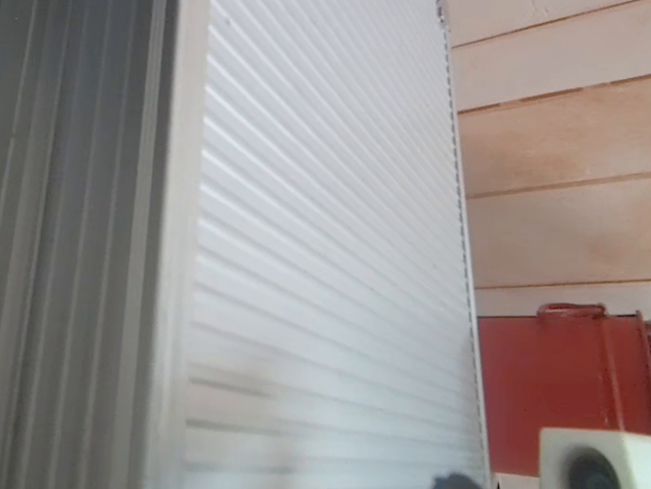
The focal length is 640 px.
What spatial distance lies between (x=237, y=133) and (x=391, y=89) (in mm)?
114

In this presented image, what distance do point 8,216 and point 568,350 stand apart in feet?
1.294

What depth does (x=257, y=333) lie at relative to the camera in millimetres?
118

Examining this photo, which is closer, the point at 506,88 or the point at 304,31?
the point at 304,31

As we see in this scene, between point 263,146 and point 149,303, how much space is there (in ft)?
0.175

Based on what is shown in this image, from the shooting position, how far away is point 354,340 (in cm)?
16.2

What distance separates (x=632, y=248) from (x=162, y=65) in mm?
523

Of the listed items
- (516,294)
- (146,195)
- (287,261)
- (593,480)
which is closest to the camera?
(146,195)

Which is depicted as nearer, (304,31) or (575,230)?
(304,31)

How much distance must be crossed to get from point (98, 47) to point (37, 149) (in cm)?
1.8

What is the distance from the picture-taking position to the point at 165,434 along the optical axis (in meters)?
0.078

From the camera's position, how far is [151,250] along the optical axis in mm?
81

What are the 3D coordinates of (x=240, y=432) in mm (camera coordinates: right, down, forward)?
(-15, 28, 110)

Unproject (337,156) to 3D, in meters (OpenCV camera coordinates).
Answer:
(0.002, -0.020, 0.164)

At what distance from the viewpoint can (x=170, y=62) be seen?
0.285 ft

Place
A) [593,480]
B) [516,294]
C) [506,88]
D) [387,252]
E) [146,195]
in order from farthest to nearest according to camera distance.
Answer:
[516,294], [506,88], [593,480], [387,252], [146,195]

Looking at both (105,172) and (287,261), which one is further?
(287,261)

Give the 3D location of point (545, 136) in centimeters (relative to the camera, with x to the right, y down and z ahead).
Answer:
(15.8, -8.1, 55.0)

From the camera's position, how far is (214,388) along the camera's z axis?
10.3 centimetres

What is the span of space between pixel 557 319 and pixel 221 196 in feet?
1.238

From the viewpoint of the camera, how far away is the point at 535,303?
0.582 m

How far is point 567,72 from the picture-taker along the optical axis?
0.535m

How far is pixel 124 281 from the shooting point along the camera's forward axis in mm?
81
